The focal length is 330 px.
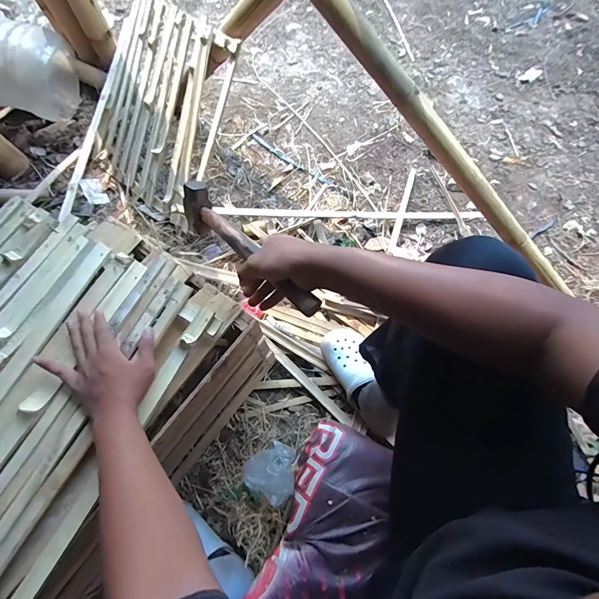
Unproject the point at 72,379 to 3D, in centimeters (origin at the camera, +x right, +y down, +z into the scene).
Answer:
(-32.4, 11.5, 47.7)

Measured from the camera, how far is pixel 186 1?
4.831 feet

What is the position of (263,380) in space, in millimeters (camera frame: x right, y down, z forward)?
(-94, 208, 861)

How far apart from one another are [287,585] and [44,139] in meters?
1.38

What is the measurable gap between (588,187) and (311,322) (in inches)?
39.36

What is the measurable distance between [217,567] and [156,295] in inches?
20.93

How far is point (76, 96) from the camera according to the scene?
1.14 metres

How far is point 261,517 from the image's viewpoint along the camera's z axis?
708 millimetres

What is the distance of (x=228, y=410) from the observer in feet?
2.71

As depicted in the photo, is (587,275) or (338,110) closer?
(587,275)

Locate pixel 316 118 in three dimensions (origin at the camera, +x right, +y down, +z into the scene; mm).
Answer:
(61, -658, 1216)

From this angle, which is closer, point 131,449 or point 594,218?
point 131,449

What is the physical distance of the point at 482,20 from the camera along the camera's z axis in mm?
1384

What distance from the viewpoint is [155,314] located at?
1.764 feet

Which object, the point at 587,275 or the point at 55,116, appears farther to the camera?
the point at 55,116

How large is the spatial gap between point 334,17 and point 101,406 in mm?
706

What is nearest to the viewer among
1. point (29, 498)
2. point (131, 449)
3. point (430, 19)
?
point (131, 449)

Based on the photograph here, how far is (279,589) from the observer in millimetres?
490

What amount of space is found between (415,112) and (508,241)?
1.175 ft

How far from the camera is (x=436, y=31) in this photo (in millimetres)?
1363

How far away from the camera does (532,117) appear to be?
119.3cm

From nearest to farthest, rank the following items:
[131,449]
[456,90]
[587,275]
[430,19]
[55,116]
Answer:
[131,449] → [587,275] → [55,116] → [456,90] → [430,19]

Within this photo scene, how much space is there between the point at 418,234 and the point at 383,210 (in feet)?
0.44
